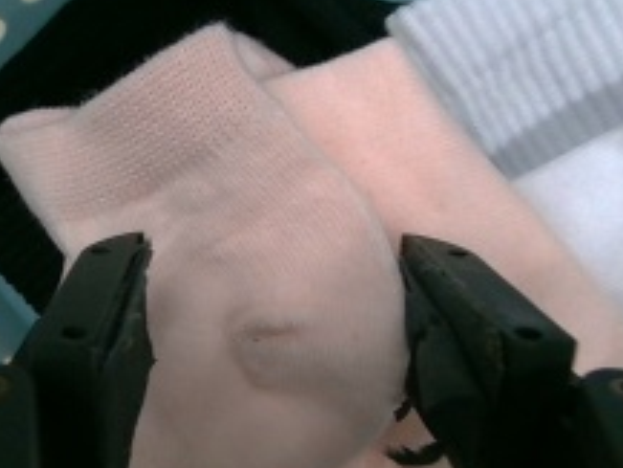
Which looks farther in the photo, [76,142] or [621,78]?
[621,78]

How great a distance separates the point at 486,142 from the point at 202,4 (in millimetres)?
68

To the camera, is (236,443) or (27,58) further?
(27,58)

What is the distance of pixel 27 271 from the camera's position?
0.140 metres

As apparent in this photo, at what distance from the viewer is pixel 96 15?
13.7cm

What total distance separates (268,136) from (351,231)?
2.0cm

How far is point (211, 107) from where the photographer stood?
0.309 ft

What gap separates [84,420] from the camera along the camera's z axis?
0.220 ft

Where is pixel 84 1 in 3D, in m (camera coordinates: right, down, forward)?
(-0.051, -0.053, 0.136)

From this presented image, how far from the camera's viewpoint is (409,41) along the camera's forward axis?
5.23 inches

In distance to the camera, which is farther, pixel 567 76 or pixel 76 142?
pixel 567 76

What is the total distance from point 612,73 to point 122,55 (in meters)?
0.103

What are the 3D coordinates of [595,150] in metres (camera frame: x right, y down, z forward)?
(0.052, -0.015, 0.125)

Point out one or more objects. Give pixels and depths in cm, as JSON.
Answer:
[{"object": "black cloth", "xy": [87, 67], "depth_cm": 13.9}, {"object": "soft pale pink knitted sock", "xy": [245, 282], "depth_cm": 9.4}]

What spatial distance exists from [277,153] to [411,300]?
31 millimetres

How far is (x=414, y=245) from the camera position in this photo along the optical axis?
95 mm

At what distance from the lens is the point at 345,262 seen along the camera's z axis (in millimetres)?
93

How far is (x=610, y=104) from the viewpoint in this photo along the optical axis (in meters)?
0.135
